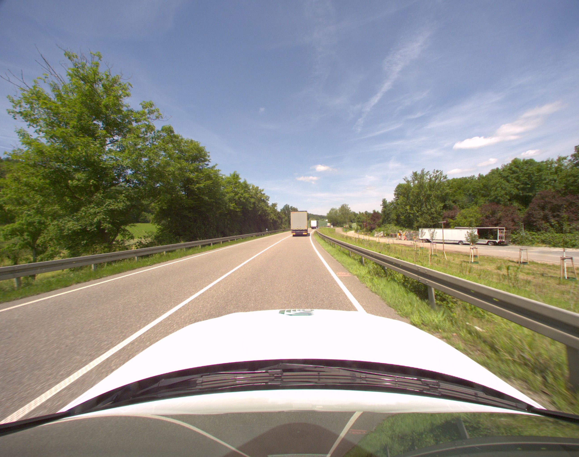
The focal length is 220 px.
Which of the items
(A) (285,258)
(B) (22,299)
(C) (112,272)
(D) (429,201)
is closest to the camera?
(B) (22,299)

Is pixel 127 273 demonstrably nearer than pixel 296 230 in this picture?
Yes

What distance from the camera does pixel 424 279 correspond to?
388cm

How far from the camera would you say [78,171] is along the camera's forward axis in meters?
12.7

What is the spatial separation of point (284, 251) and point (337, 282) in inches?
322

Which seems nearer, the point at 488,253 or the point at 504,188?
the point at 488,253

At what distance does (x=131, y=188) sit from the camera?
640 inches

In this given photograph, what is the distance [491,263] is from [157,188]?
3271 cm

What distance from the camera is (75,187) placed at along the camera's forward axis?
14339 mm

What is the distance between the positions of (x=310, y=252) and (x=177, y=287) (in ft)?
27.6

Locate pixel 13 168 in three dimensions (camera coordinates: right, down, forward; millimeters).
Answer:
(-15052, -3119, 11635)

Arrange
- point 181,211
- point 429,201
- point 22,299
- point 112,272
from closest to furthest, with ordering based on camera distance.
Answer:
1. point 22,299
2. point 112,272
3. point 181,211
4. point 429,201

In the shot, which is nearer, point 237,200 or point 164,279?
point 164,279

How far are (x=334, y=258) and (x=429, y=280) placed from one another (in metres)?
6.78

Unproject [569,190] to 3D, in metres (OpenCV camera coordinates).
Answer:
(48.38, -6.31, 37.95)

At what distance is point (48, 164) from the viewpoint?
441 inches

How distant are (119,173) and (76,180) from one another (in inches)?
88.2

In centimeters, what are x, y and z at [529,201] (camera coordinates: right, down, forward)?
(5133, -554, 4708)

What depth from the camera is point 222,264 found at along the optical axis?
9113 millimetres

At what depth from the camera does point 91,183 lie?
13.5 meters

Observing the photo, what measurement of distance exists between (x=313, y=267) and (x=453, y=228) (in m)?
49.6

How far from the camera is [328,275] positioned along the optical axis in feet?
22.3

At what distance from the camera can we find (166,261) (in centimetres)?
1041
